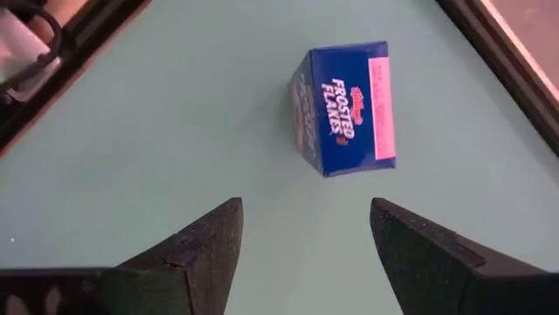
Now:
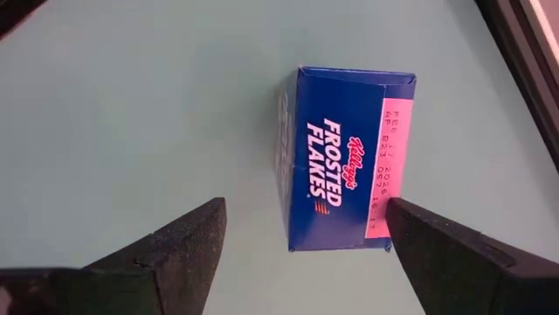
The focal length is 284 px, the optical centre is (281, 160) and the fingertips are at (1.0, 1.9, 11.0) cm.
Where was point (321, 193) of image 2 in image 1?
[339, 130]
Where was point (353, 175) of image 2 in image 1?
[358, 113]
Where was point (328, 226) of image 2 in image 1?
[348, 153]
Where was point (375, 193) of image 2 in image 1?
[376, 125]
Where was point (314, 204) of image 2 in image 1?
[336, 139]
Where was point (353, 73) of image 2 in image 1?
[345, 47]
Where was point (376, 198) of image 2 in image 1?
[377, 128]
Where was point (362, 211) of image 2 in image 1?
[370, 140]
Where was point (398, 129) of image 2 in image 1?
[382, 77]
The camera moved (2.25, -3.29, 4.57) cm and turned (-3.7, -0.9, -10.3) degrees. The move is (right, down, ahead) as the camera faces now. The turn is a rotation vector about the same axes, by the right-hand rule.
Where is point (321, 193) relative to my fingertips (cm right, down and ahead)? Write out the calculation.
In image 1: (339, 130)
Lens distortion: small
Corrected for the turn = (339, 130) rotated by (3.7, 0.9, 10.3) degrees = (350, 123)
Shift in y = 123 - 193 = -70 px
Pixels from centre = 123 - 160 = -37 px
Depth = (focal length * move down - pixels from centre * move ahead) / shift = (284 * (-3.29) - (-37) * 4.57) / (-70) = (-934.36 - (-169.09)) / (-70) = -765.27 / (-70) = 10.9 cm
Right of the camera = (x - centre x) * depth / focal length = (321 - 281) * 10.9 / 284 = 1.5 cm
Down from the camera = (y - centre y) * depth / focal length = (193 - 160) * 10.9 / 284 = 1.3 cm
Offset = (right, down, depth) - fingertips = (1.5, 1.3, 10.9) - (1.0, 1.9, 11.0) = (0.5, -0.6, -0.1) cm
Would the fingertips close on that exact spot? yes
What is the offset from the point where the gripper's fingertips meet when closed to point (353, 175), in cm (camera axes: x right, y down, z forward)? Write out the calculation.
In image 1: (358, 113)
Lens distortion: small
Corrected for the turn = (358, 113) rotated by (3.7, 0.9, 10.3) degrees = (373, 109)
Shift in y = 109 - 175 = -66 px
Pixels from centre = 109 - 160 = -51 px
Depth = (focal length * move down - pixels from centre * move ahead) / shift = (284 * (-3.29) - (-51) * 4.57) / (-66) = (-934.36 - (-233.07)) / (-66) = -701.29 / (-66) = 10.6 cm
Right of the camera = (x - centre x) * depth / focal length = (353 - 281) * 10.6 / 284 = 2.7 cm
Down from the camera = (y - centre y) * depth / focal length = (175 - 160) * 10.6 / 284 = 0.6 cm
Offset = (right, down, depth) - fingertips = (2.7, 0.6, 10.6) - (1.0, 1.9, 11.0) = (1.7, -1.3, -0.4) cm
Would the fingertips close on that exact spot? maybe
